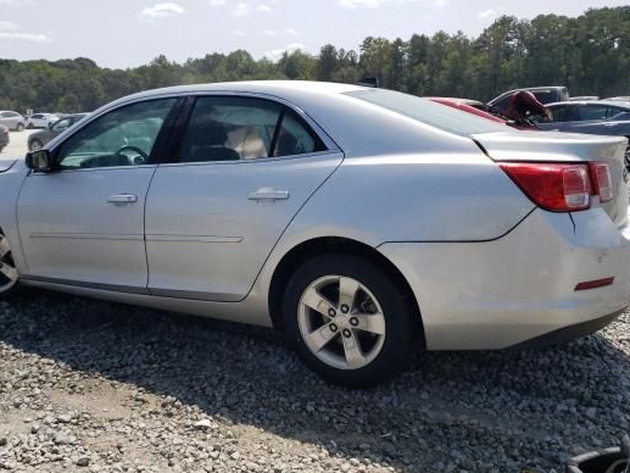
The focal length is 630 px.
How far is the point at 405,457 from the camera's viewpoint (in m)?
2.73

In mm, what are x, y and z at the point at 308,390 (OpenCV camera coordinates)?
(-33, 822, 3319)

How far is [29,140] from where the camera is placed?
20553mm

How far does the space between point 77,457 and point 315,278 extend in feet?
4.58

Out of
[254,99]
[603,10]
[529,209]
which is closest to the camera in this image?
[529,209]

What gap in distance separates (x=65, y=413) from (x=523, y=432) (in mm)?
2227

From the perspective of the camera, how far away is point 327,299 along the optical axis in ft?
10.6

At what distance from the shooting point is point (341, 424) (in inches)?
117

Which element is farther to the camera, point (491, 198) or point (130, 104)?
point (130, 104)

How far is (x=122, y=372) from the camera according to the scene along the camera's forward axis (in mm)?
3548

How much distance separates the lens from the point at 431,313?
9.79 ft

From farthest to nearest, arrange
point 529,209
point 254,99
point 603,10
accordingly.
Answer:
point 603,10 → point 254,99 → point 529,209

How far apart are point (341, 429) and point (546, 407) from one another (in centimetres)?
103

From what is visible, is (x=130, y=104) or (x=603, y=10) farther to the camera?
(x=603, y=10)

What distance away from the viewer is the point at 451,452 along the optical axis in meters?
2.76

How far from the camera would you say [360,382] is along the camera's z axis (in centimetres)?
320

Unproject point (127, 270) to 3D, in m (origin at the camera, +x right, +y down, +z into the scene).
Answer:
(-1.18, 0.21, 3.87)

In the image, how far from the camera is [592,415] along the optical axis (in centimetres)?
305

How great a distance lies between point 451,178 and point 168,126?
1.82m

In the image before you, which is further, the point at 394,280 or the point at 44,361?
the point at 44,361

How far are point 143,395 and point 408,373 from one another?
145 centimetres

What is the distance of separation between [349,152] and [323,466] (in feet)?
4.96

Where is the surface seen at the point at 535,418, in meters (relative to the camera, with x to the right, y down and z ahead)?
(1.06, 0.88, 3.04)
